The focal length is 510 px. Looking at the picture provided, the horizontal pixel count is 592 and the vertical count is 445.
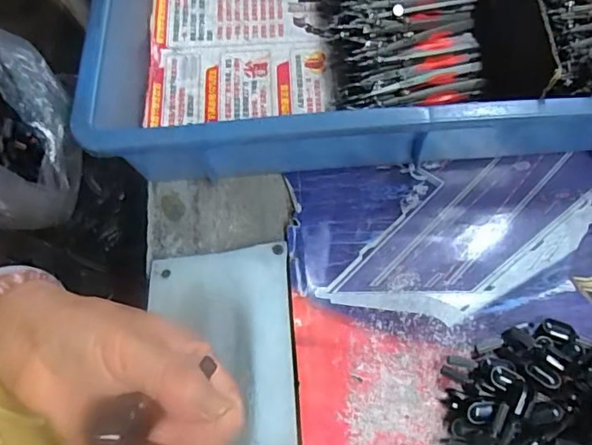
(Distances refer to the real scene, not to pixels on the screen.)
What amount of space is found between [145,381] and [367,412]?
14.9cm

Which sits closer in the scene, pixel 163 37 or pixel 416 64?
pixel 416 64

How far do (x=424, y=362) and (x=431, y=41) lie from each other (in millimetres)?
234

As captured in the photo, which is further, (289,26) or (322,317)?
(289,26)

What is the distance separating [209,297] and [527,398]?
0.213m

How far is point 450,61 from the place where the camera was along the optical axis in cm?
37.7

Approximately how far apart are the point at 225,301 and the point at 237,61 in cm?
20.6

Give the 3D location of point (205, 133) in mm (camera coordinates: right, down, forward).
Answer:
(-52, -55, 326)

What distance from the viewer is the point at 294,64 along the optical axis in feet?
1.436

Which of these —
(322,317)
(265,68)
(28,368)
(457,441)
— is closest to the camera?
(28,368)

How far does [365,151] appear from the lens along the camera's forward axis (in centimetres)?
36.6

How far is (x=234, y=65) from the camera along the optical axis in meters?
0.442

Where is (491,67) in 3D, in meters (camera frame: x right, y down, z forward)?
(0.149, -0.118, 0.373)

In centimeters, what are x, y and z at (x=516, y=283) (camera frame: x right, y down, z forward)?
(15.8, 4.3, 34.8)

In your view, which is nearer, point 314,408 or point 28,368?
point 28,368

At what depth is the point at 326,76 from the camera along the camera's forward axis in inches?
16.96

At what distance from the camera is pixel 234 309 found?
0.352 metres

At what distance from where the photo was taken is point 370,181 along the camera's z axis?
15.41 inches

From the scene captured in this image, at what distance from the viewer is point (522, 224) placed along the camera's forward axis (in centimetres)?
36.6

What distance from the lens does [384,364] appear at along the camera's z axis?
0.335 meters

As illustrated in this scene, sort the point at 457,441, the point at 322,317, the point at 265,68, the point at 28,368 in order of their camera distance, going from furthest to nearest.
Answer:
1. the point at 265,68
2. the point at 322,317
3. the point at 457,441
4. the point at 28,368

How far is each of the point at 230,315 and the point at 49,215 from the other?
17.9 cm

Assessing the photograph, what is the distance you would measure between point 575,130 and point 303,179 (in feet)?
0.658
